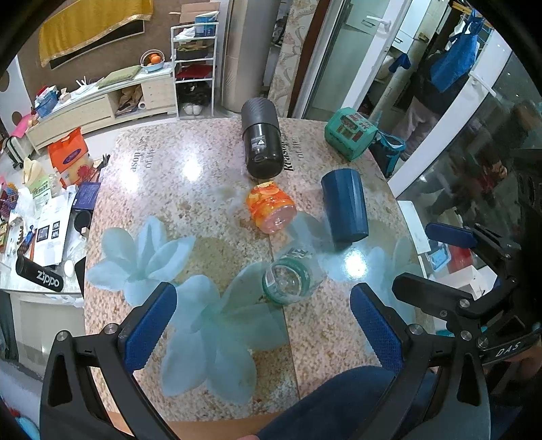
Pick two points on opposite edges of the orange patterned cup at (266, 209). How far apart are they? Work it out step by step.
Physical span ≈ 6.1 cm
Endpoints: (253, 221), (285, 193)
Apparent span = √((285 - 253)² + (221 - 193)²) = 43 px
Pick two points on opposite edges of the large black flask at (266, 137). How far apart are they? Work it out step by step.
Physical span ≈ 6.8 cm
Endpoints: (243, 141), (281, 136)
Apparent span = √((281 - 243)² + (141 - 136)²) = 38 px
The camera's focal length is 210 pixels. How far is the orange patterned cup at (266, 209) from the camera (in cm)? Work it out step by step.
Distance from the camera = focal length × physical span / apparent span = 210 × 6.1 / 43 = 29.8 cm
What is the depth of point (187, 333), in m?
0.24
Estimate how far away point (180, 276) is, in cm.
27.8
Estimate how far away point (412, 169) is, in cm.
66.0
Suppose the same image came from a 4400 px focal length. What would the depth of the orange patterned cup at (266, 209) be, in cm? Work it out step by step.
Distance from the camera = focal length × physical span / apparent span = 4400 × 6.1 / 43 = 624.2 cm
